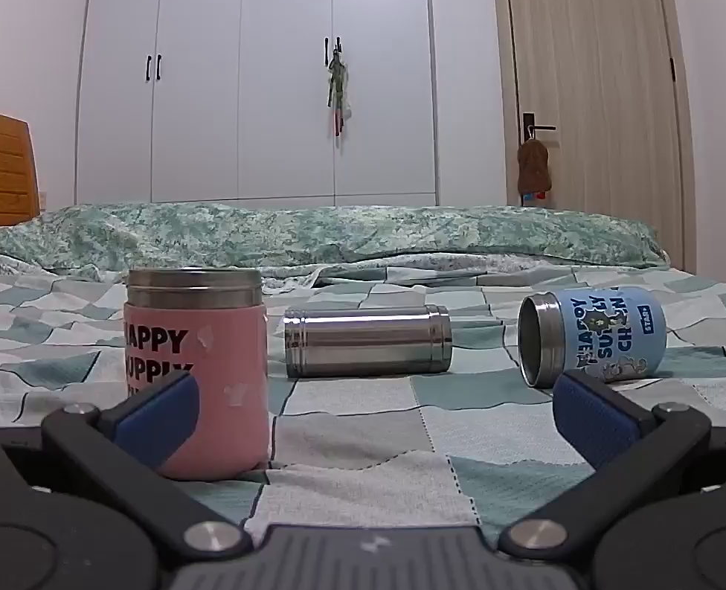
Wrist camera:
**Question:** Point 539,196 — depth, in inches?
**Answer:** 88.2 inches

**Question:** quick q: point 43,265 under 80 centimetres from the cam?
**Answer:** no

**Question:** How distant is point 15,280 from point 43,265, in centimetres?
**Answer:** 20.0 centimetres

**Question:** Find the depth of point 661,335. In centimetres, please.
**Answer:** 40.2 centimetres

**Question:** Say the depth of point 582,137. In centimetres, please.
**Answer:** 221.6 centimetres

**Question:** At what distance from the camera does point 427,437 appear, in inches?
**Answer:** 13.2 inches

